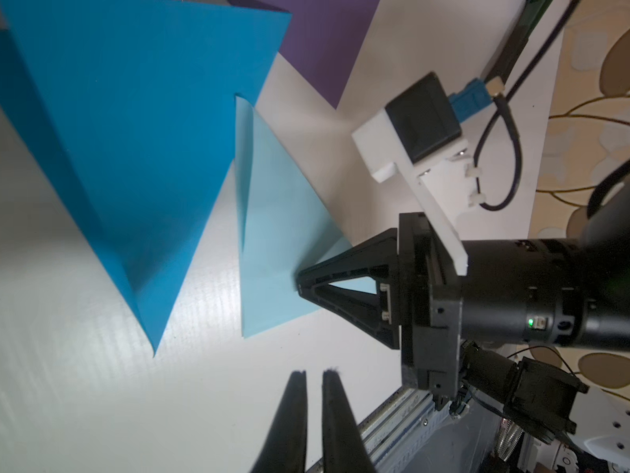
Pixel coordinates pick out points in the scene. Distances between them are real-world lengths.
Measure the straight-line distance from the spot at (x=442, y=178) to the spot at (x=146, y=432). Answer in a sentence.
As the crow flies, the spot at (x=442, y=178) to the spot at (x=146, y=432) is 22.2cm.

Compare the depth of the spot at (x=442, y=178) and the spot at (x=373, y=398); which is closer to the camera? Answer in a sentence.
Between the spot at (x=442, y=178) and the spot at (x=373, y=398), the one more in the foreground is the spot at (x=442, y=178).

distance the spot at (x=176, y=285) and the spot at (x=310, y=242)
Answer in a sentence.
The distance of the spot at (x=176, y=285) from the spot at (x=310, y=242) is about 9.6cm.

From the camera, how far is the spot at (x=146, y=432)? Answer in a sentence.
By my estimate, the spot at (x=146, y=432) is 15.8cm from the camera.

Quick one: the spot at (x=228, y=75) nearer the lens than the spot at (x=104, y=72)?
no

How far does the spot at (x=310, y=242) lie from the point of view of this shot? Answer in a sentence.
From the viewpoint of this photo, the spot at (x=310, y=242) is 20.5cm away.

